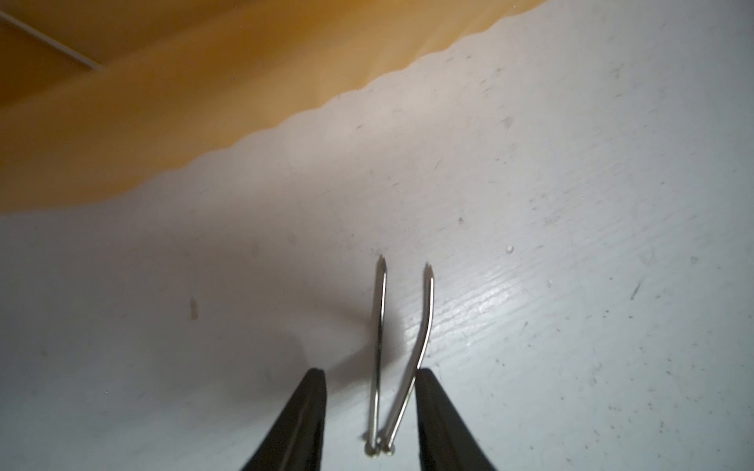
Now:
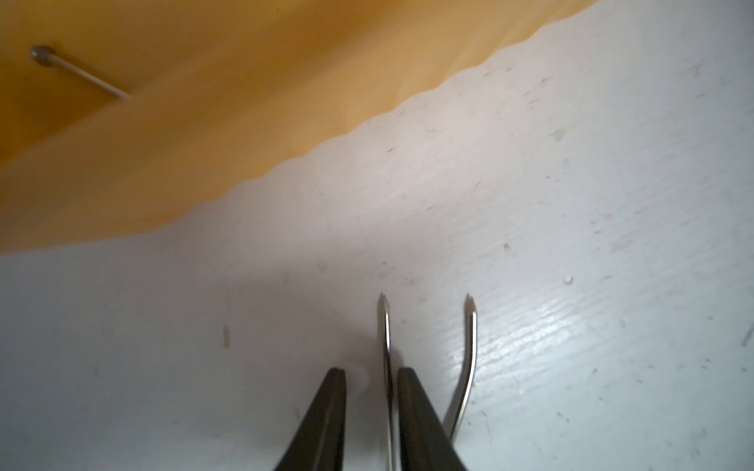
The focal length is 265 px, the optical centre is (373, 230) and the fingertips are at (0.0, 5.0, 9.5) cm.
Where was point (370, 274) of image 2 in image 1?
[339, 245]
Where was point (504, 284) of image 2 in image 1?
[457, 254]
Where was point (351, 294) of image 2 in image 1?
[320, 265]
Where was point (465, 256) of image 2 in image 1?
[426, 229]
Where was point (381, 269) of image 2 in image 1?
[349, 240]
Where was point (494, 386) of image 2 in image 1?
[446, 341]
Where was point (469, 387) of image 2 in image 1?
[425, 343]
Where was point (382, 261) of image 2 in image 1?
[351, 233]
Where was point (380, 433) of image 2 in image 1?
[365, 374]
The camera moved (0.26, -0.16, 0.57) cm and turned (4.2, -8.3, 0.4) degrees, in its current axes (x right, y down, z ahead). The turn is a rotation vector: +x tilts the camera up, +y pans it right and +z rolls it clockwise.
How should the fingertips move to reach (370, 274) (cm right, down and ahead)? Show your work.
Match in image 1: (339, 245)
Lens distortion: small
With the camera's turn undone = (339, 245) rotated by (-4.2, 8.3, -0.4) degrees = (378, 265)
Parallax in y = 265 - 274 = -9 px, too small to triangulate
Estimated depth ~ 8.7 cm
Right of the camera = (x - centre x) * depth / focal length = (370 - 373) * 8.7 / 265 = -0.1 cm
Down from the camera = (y - centre y) * depth / focal length = (274 - 230) * 8.7 / 265 = 1.4 cm
From the fingertips = (right, down, depth) - fingertips = (-0.1, 1.4, 8.7) - (0.0, 5.0, 9.5) = (-0.1, -3.6, -0.8) cm
If I closed now, would that point be between the fingertips? no
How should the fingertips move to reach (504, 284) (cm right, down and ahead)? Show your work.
Match in image 1: (457, 254)
Lens distortion: small
With the camera's turn undone = (457, 254) rotated by (-4.2, 8.3, -0.4) degrees = (503, 275)
Parallax in y = 275 - 284 = -9 px, too small to triangulate
Estimated depth ~ 8.7 cm
Right of the camera = (x - centre x) * depth / focal length = (504 - 373) * 8.7 / 265 = 4.3 cm
Down from the camera = (y - centre y) * depth / focal length = (284 - 230) * 8.7 / 265 = 1.8 cm
From the fingertips = (right, down, depth) - fingertips = (4.3, 1.8, 8.7) - (0.0, 5.0, 9.5) = (4.3, -3.2, -0.8) cm
If I closed now, would that point be between the fingertips? no
